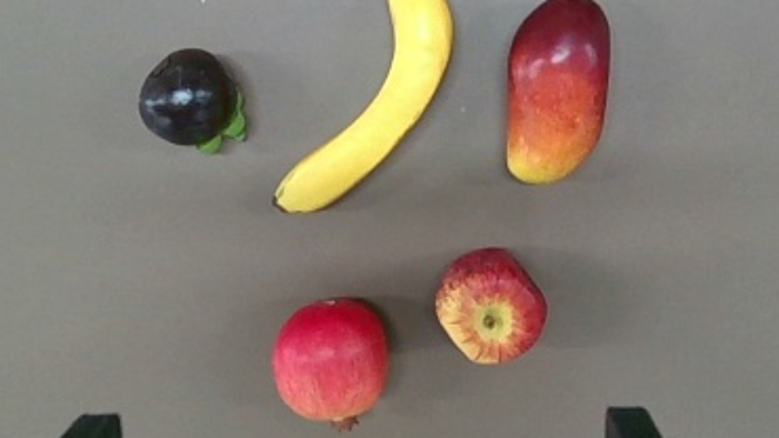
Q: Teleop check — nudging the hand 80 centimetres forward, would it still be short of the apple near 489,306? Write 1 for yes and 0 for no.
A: 0
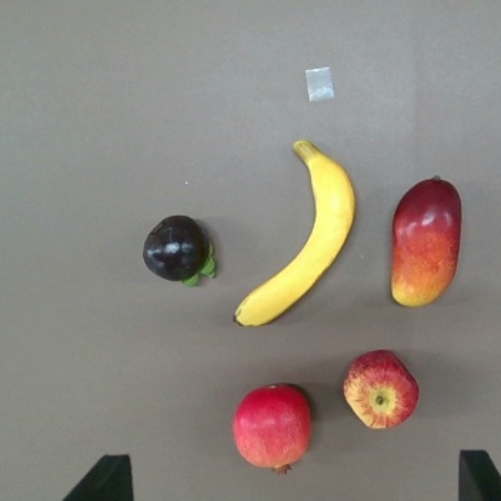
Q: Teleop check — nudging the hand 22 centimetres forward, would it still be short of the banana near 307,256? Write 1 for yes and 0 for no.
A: 1
